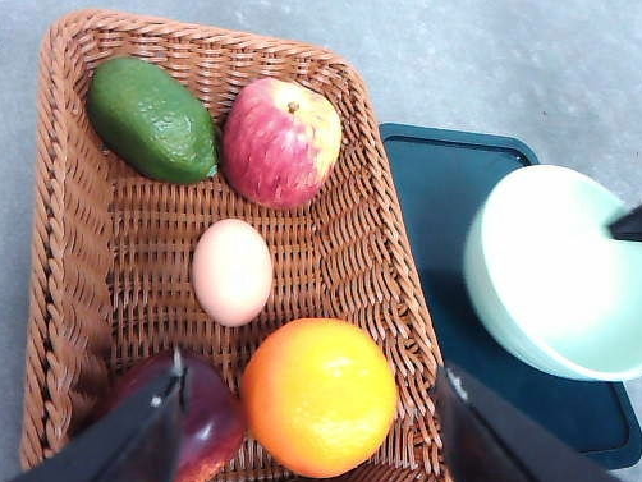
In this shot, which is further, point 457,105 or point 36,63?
point 457,105

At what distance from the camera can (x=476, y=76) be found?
0.55 meters

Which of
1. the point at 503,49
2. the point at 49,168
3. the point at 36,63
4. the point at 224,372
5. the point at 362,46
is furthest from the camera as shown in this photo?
the point at 503,49

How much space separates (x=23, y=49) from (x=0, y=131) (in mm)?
69

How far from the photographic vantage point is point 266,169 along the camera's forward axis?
1.094ft

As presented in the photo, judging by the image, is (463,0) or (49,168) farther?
(463,0)

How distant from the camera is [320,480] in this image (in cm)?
30.6

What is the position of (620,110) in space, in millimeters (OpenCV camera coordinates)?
(311, -135, 608)

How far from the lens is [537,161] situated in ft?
1.68

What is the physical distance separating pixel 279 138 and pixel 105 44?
12.0 centimetres

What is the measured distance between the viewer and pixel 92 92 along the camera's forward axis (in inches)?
12.91

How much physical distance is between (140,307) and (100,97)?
119 mm

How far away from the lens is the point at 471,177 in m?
0.48

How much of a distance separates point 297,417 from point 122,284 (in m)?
0.13

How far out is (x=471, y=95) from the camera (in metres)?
0.53

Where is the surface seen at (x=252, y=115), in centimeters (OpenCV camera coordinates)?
(-3.9, -7.1, 32.9)

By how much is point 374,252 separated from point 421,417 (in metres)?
0.10

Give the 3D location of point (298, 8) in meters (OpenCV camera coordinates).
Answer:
(-0.019, -0.202, 0.505)

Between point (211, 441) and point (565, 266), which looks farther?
point (565, 266)

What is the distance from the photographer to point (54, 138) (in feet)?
0.95

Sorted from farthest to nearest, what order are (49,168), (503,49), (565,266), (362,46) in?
(503,49), (362,46), (565,266), (49,168)

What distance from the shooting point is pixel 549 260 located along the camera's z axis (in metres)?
0.41

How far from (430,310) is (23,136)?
0.929 ft
